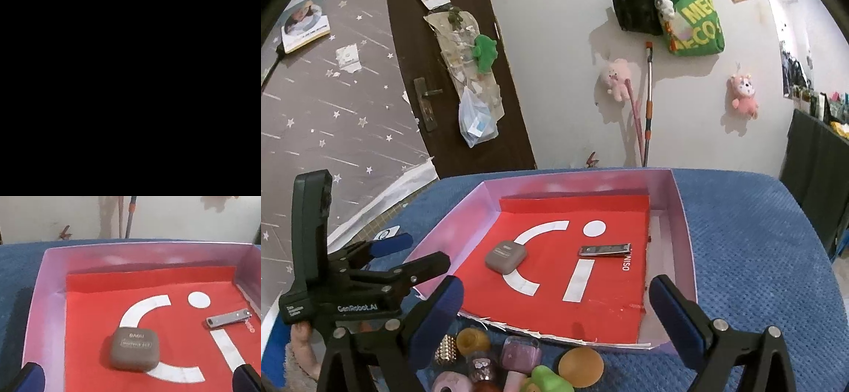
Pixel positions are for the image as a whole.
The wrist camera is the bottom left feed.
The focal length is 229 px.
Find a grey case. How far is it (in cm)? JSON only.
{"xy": [134, 348], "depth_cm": 21.9}
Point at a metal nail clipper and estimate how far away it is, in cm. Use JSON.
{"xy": [228, 318], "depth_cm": 27.6}
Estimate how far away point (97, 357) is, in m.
0.23
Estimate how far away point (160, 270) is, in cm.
31.6
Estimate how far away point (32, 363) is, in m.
0.10
